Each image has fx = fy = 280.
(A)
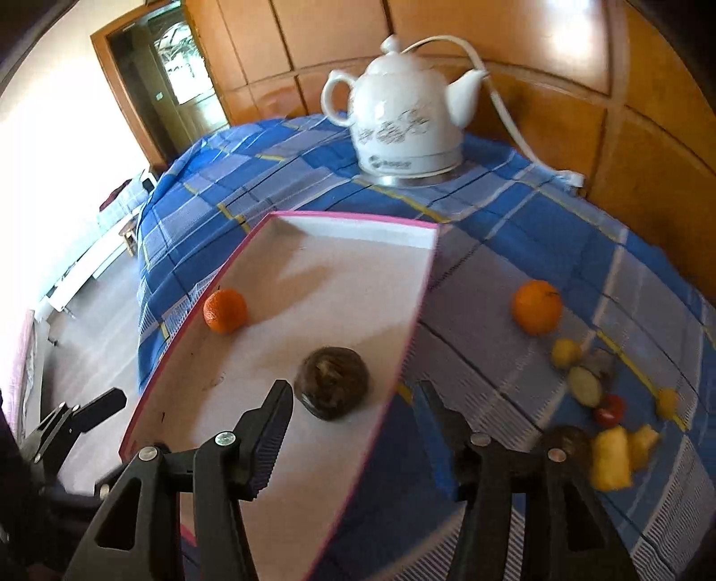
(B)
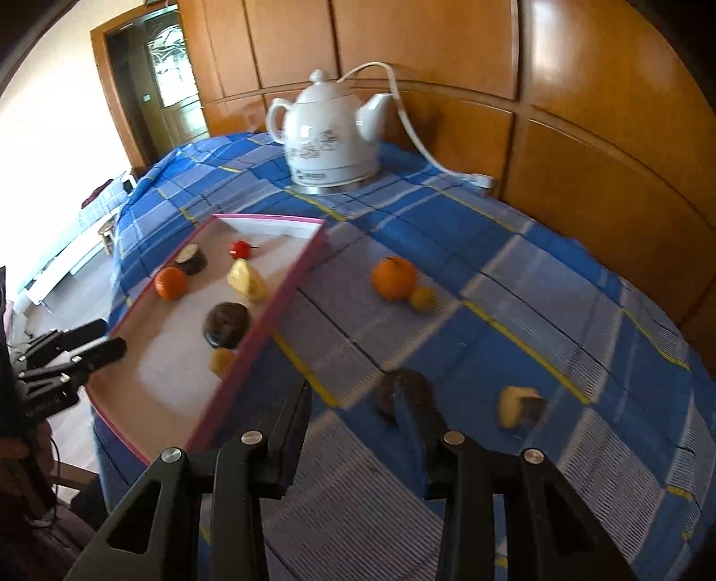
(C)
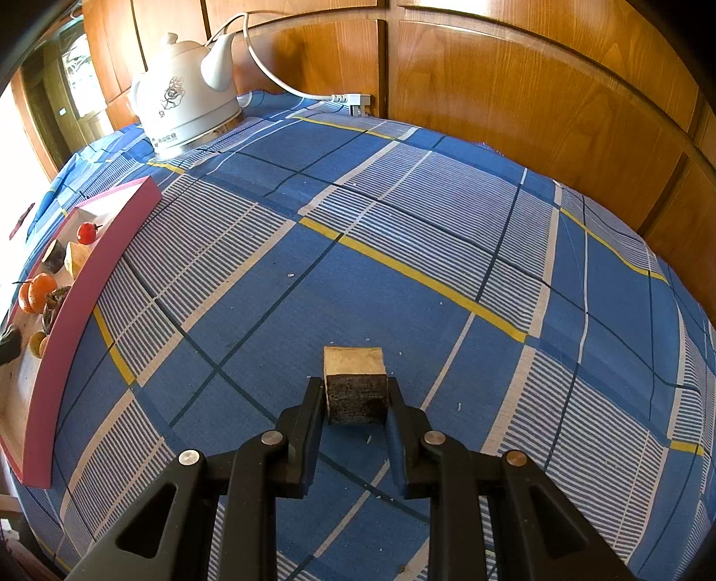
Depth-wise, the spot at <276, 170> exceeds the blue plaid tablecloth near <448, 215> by 34 mm.
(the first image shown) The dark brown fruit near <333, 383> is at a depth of 163 mm.
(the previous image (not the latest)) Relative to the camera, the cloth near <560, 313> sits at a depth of 233 mm.
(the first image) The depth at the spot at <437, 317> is 207 mm.
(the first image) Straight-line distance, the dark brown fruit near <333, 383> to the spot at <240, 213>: 289 mm.
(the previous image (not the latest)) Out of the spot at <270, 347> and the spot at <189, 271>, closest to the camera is the spot at <270, 347>.
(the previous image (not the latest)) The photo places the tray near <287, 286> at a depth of 254 mm.
